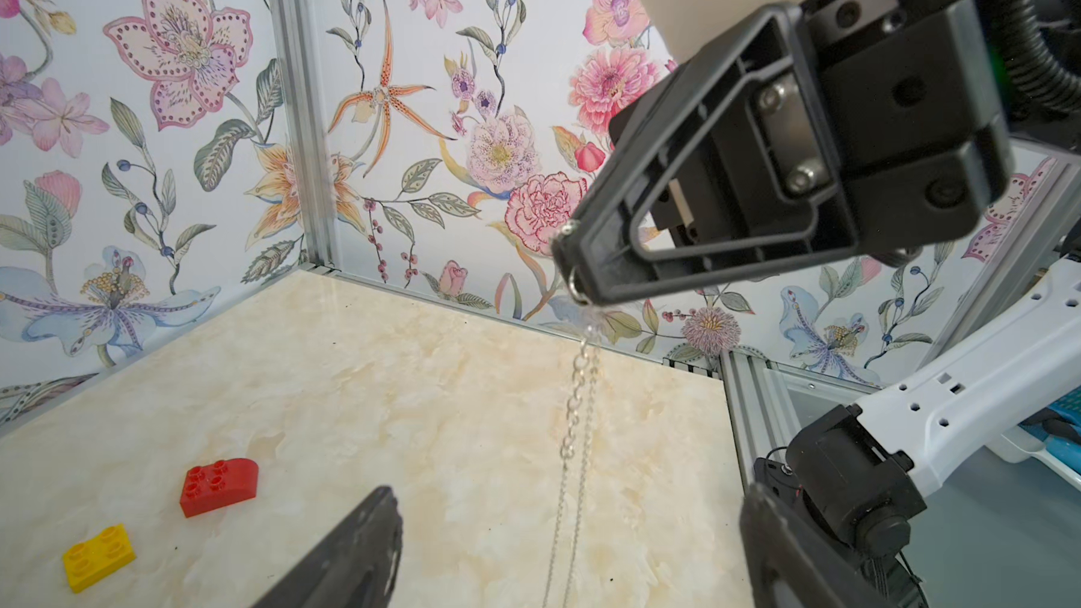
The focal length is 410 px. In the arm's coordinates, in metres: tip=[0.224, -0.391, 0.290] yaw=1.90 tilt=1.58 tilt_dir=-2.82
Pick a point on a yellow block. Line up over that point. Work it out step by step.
Yellow block: at (94, 558)
Spot straight below the gripper: below the picture
Error right in the picture ≈ -0.316 m
Error up in the picture ≈ 0.118 m
Picture right, in the arm's axes = (cos(yaw), sin(yaw)) = (cos(1.90), sin(1.90)) = (-0.323, 0.946)
Picture up, in the arm's axes = (-sin(yaw), cos(yaw)) = (-0.946, -0.323)
Move = error right * picture right + error up * picture up = -0.316 * (-0.323, 0.946) + 0.118 * (-0.946, -0.323) = (-0.010, -0.337) m
New position = tip + move = (0.224, -0.391) + (-0.010, -0.337) = (0.214, -0.728) m
Distance to move = sqrt((-0.010)^2 + (-0.337)^2) = 0.337 m
Lined up to begin with (within 0.02 m)? 0.337 >= 0.02, so no
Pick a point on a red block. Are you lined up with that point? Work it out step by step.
Red block: at (222, 483)
Spot straight below the gripper: below the picture
Error right in the picture ≈ -0.265 m
Error up in the picture ≈ 0.176 m
Picture right, in the arm's axes = (cos(yaw), sin(yaw)) = (cos(1.90), sin(1.90)) = (-0.323, 0.946)
Picture up, in the arm's axes = (-sin(yaw), cos(yaw)) = (-0.946, -0.323)
Move = error right * picture right + error up * picture up = -0.265 * (-0.323, 0.946) + 0.176 * (-0.946, -0.323) = (-0.081, -0.308) m
New position = tip + move = (0.224, -0.391) + (-0.081, -0.308) = (0.143, -0.699) m
Distance to move = sqrt((-0.081)^2 + (-0.308)^2) = 0.318 m
Lined up (within 0.02 m)? 0.318 >= 0.02, so no
